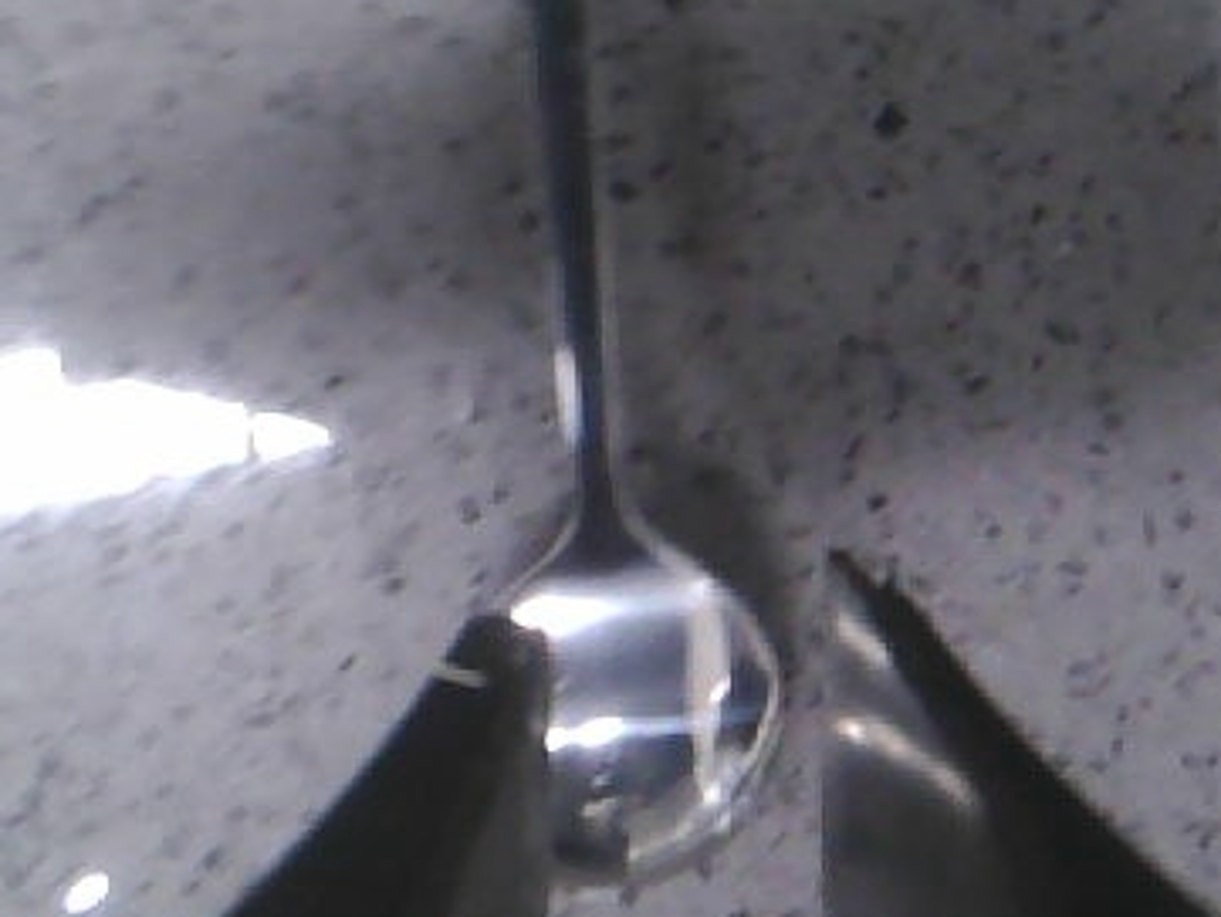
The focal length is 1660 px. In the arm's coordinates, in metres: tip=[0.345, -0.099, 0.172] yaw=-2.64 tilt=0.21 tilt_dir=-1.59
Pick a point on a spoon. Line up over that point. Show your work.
Spoon: pixel (644, 810)
Spot straight below the gripper: (639, 475)
Offset right in the picture ≈ -0.001 m
Offset up in the picture ≈ -0.038 m
Picture right, in the arm's axes = (cos(yaw), sin(yaw)) = (cos(-2.64), sin(-2.64)) = (-0.877, -0.481)
Picture up, in the arm's axes = (-sin(yaw), cos(yaw)) = (0.481, -0.877)
Move = offset right × picture right + offset up × picture up = -0.001 × (-0.877, -0.481) + (-0.038) × (0.481, -0.877) = (-0.017, 0.034) m
Target = tip + move = (0.345, -0.099) + (-0.017, 0.034) = (0.328, -0.065) m
Distance to move = √((-0.017)² + 0.034²) = 0.038 m
Lined up to begin with (within 0.02 m)? 0.038 ≥ 0.02, so no
